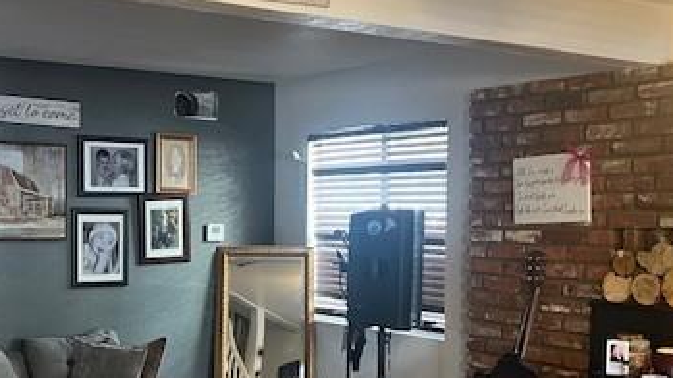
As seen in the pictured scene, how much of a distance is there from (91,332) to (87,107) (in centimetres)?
126

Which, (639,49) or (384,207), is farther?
(384,207)

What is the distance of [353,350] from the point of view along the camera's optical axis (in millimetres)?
4895

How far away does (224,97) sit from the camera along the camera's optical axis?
5652mm

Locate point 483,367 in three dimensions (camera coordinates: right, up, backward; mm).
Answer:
(696, -854, -4446)

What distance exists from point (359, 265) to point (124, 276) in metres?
1.42

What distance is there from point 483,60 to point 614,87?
0.72m

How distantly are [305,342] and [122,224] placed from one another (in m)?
1.28

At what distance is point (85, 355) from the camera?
4.59m

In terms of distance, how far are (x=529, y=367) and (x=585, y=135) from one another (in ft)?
3.40

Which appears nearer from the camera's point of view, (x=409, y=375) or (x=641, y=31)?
(x=641, y=31)

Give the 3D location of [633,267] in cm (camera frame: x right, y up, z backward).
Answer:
(119, -32, -386)

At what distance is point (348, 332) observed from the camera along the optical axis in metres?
4.89

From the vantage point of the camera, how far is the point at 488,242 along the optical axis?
4.44 meters

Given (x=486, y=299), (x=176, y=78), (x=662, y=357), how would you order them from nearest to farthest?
(x=662, y=357)
(x=486, y=299)
(x=176, y=78)

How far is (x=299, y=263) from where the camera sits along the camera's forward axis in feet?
18.0

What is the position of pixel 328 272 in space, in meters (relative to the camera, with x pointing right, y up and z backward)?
(-0.05, -0.51, -5.60)

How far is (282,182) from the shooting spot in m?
5.84

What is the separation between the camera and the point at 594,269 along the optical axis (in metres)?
3.99

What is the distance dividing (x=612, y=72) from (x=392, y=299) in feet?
4.74

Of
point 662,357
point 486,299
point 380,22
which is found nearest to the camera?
point 380,22

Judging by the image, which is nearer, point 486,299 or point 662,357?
point 662,357

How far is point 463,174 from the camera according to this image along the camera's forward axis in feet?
15.1
